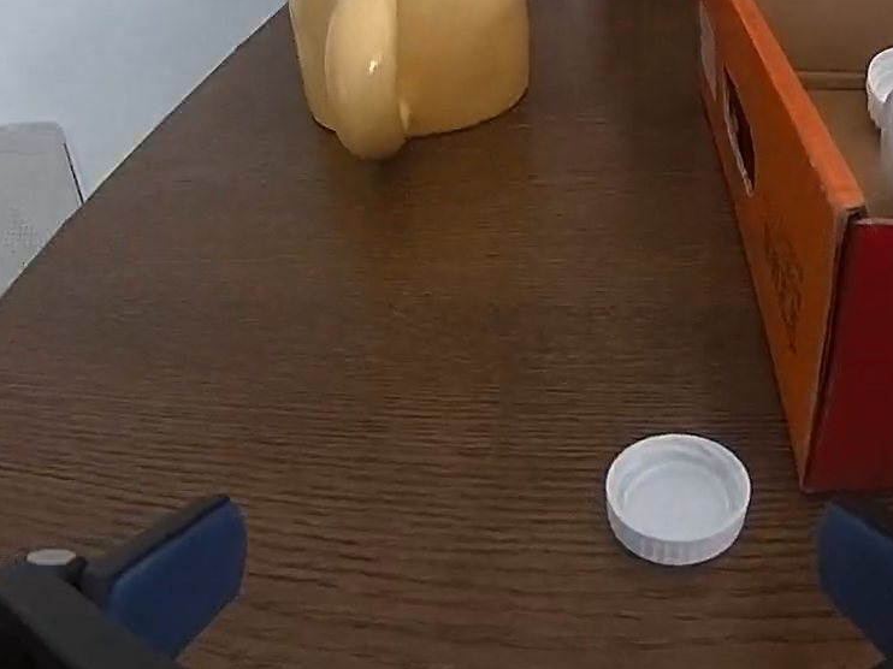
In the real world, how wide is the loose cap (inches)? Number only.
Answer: 1.2
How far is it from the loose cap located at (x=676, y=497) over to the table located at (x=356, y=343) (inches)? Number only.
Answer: 4.1
